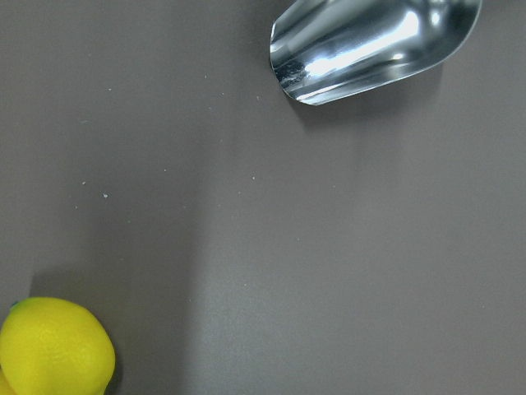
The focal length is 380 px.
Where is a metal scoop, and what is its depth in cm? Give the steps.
Pixel: (370, 45)
Opposite edges: (269, 52), (454, 52)
Span in pixels = 454 − 269 = 185 px
Actual span ≈ 13.2 cm
Distance from the camera = focal length × actual span / span in pixels = 380 × 13.2 / 185 = 27.1 cm
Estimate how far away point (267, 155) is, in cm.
30.8
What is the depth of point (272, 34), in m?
0.29
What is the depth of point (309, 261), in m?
0.32
